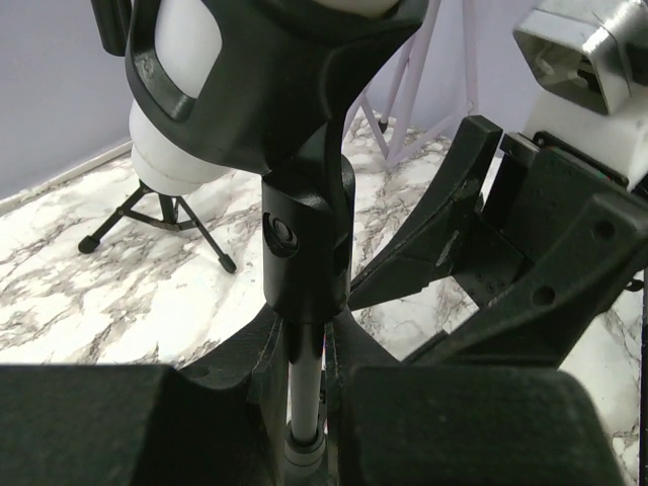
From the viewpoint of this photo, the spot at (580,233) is 5.7 inches away.
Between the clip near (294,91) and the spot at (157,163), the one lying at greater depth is the spot at (157,163).
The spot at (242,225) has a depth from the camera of 19.9 inches.
